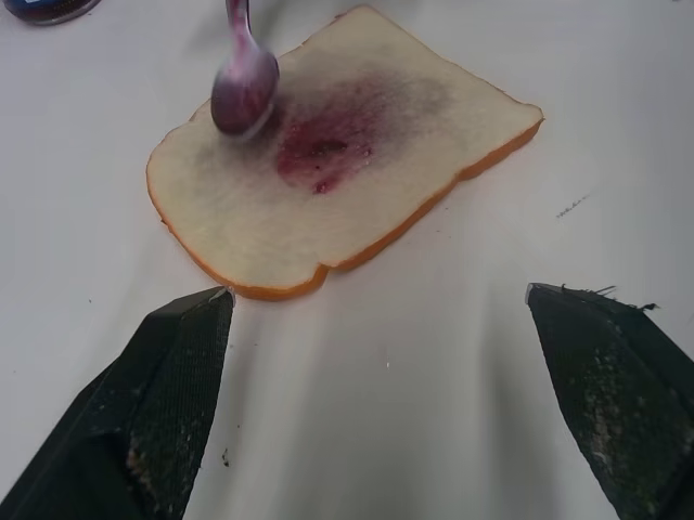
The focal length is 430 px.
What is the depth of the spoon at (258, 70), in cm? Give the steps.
Real span ≈ 2.3 cm
Edges: (222, 65), (279, 74)
Apparent span = √((279 − 222)² + (74 − 65)²) = 58 px
Depth = focal length × real span / apparent span = 430 × 2.3 / 58 = 17.1 cm
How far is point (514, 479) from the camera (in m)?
0.11
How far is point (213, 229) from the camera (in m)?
0.15
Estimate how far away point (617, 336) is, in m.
0.07
